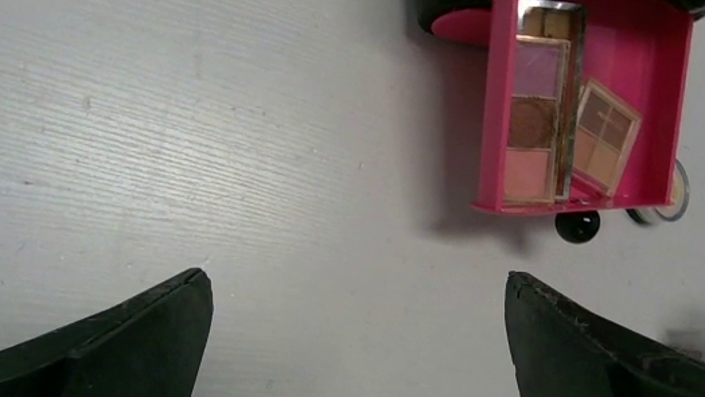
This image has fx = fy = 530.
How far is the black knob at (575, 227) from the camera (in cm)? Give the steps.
True size ~ 2.9 cm
Opposite edges: (556, 227), (599, 227)
Size in pixels = 599 - 556 = 43 px
Depth = focal length * true size / size in pixels = 530 * 2.9 / 43 = 35.7 cm
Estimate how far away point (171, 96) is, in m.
0.305
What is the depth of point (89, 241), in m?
0.280
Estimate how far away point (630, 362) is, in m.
0.081
